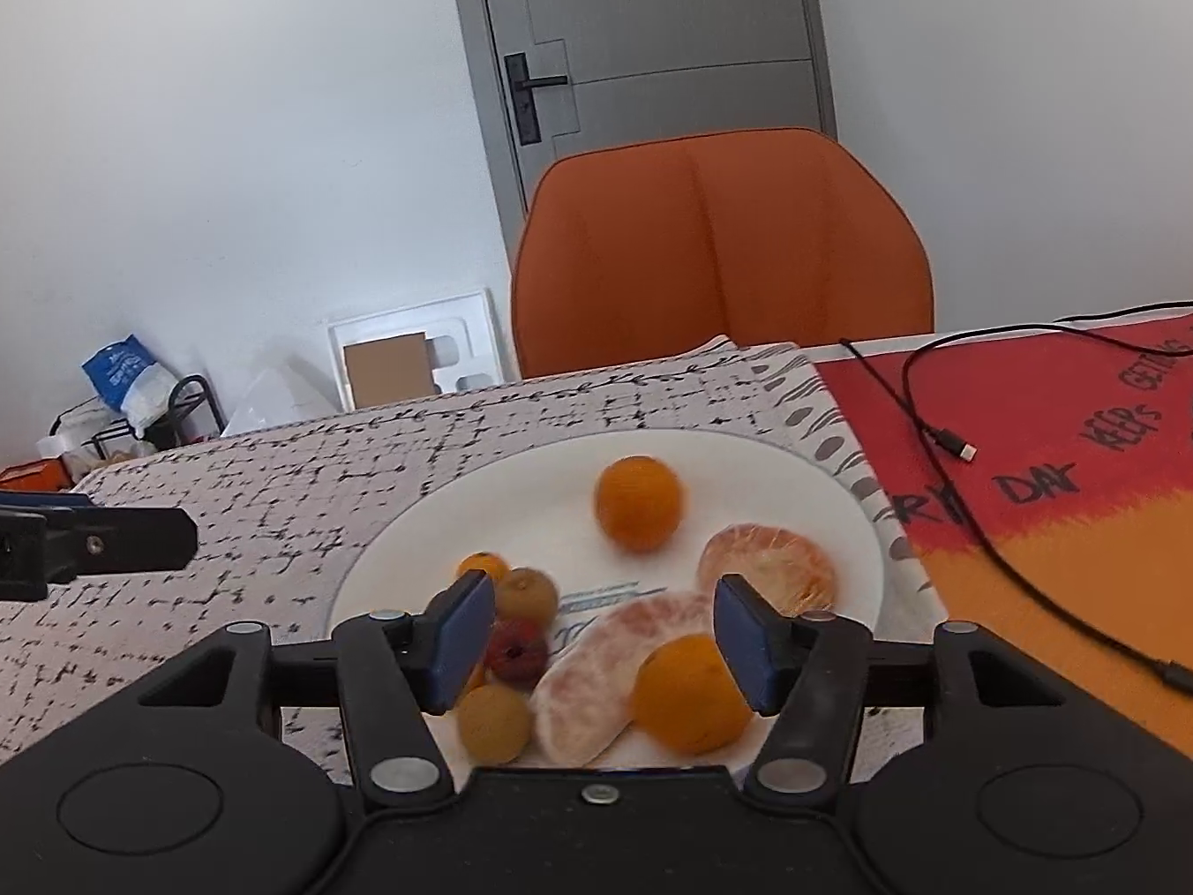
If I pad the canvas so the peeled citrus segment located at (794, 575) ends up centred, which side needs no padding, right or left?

Left.

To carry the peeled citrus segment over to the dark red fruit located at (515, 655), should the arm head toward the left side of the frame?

Yes.

